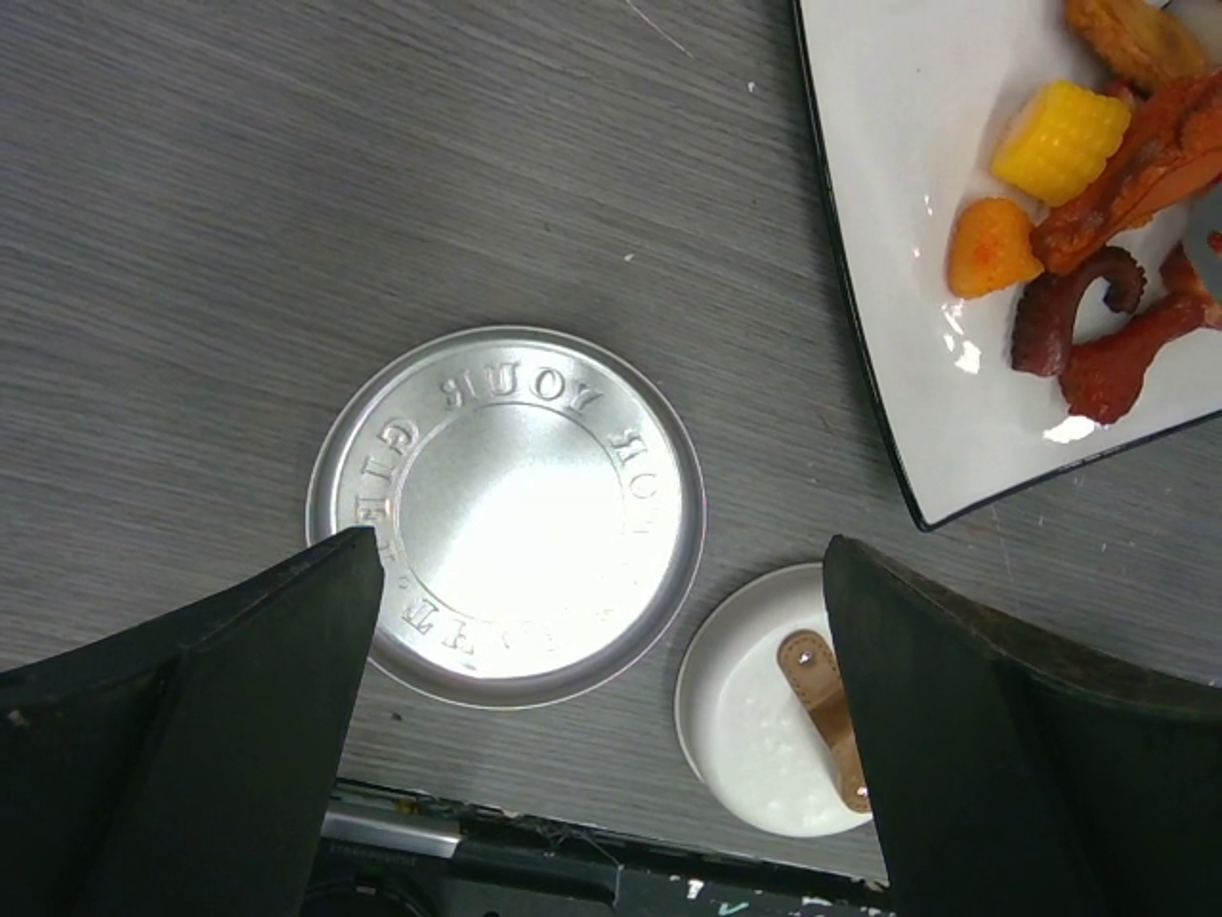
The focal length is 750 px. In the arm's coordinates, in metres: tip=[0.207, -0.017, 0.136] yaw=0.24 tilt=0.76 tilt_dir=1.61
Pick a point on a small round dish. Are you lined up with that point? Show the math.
Small round dish: at (520, 469)
Going straight down, the gripper lands at: (541, 460)
Gap right in the picture ≈ -0.008 m
Gap up in the picture ≈ -0.002 m
Picture right, in the arm's axes = (cos(yaw), sin(yaw)) = (cos(0.24), sin(0.24)) = (0.971, 0.238)
Picture up, in the arm's axes = (-sin(yaw), cos(yaw)) = (-0.238, 0.971)
Move = gap right × picture right + gap up × picture up = -0.008 × (0.971, 0.238) + (-0.002) × (-0.238, 0.971) = (-0.007, -0.004) m
Target = tip + move = (0.207, -0.017) + (-0.007, -0.004) = (0.200, -0.021) m
Distance to move = √((-0.007)² + (-0.004)²) = 0.008 m
Lined up (within 0.02 m)? 0.008 < 0.02, so yes
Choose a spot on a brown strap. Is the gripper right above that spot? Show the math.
Brown strap: at (804, 658)
Going straight down, the gripper lands at: (541, 460)
Gap right in the picture ≈ 0.094 m
Gap up in the picture ≈ -0.071 m
Picture right, in the arm's axes = (cos(yaw), sin(yaw)) = (cos(0.24), sin(0.24)) = (0.971, 0.238)
Picture up, in the arm's axes = (-sin(yaw), cos(yaw)) = (-0.238, 0.971)
Move = gap right × picture right + gap up × picture up = 0.094 × (0.971, 0.238) + (-0.071) × (-0.238, 0.971) = (0.108, -0.047) m
Target = tip + move = (0.207, -0.017) + (0.108, -0.047) = (0.315, -0.064) m
Distance to move = √(0.108² + (-0.047)²) = 0.118 m
Lined up (within 0.02 m)? 0.118 ≥ 0.02, so no
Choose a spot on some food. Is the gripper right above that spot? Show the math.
Food: at (1058, 144)
Going straight down, the gripper lands at: (541, 460)
Gap right in the picture ≈ 0.166 m
Gap up in the picture ≈ 0.109 m
Picture right, in the arm's axes = (cos(yaw), sin(yaw)) = (cos(0.24), sin(0.24)) = (0.971, 0.238)
Picture up, in the arm's axes = (-sin(yaw), cos(yaw)) = (-0.238, 0.971)
Move = gap right × picture right + gap up × picture up = 0.166 × (0.971, 0.238) + 0.109 × (-0.238, 0.971) = (0.135, 0.145) m
Target = tip + move = (0.207, -0.017) + (0.135, 0.145) = (0.342, 0.128) m
Distance to move = √(0.135² + 0.145²) = 0.198 m
Lined up (within 0.02 m)? 0.198 ≥ 0.02, so no
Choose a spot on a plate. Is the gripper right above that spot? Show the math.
Plate: at (919, 85)
Going straight down, the gripper lands at: (541, 460)
Gap right in the picture ≈ 0.130 m
Gap up in the picture ≈ 0.132 m
Picture right, in the arm's axes = (cos(yaw), sin(yaw)) = (cos(0.24), sin(0.24)) = (0.971, 0.238)
Picture up, in the arm's axes = (-sin(yaw), cos(yaw)) = (-0.238, 0.971)
Move = gap right × picture right + gap up × picture up = 0.130 × (0.971, 0.238) + 0.132 × (-0.238, 0.971) = (0.095, 0.159) m
Target = tip + move = (0.207, -0.017) + (0.095, 0.159) = (0.302, 0.142) m
Distance to move = √(0.095² + 0.159²) = 0.185 m
Lined up (within 0.02 m)? 0.185 ≥ 0.02, so no
